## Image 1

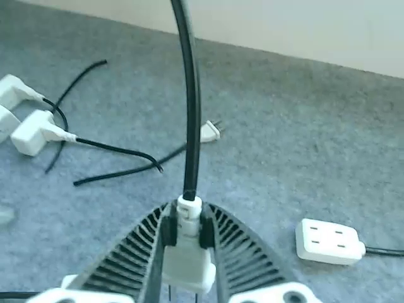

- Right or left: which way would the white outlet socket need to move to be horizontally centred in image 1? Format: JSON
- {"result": "left"}
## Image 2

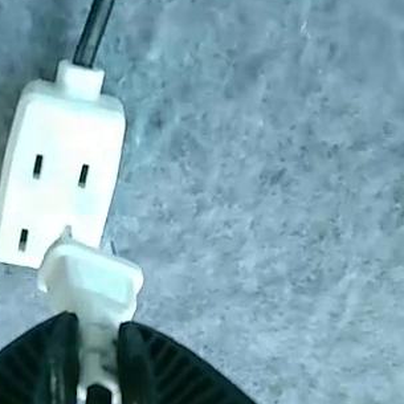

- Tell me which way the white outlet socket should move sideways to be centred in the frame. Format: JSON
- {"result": "right"}
